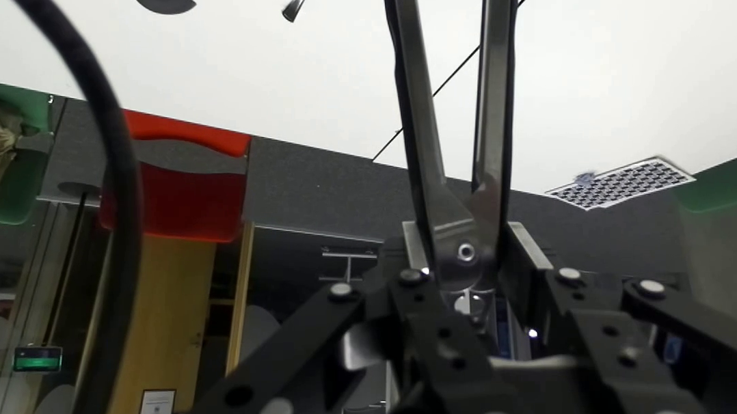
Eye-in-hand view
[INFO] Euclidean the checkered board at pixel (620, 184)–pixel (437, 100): 0.63 m
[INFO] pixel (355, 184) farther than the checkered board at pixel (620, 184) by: 1.96 m
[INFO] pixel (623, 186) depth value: 1.22 m
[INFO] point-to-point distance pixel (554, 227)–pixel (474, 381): 4.14 m
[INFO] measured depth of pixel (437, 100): 0.87 m
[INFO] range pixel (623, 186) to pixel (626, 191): 0.04 m
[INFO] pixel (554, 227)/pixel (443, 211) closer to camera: pixel (443, 211)
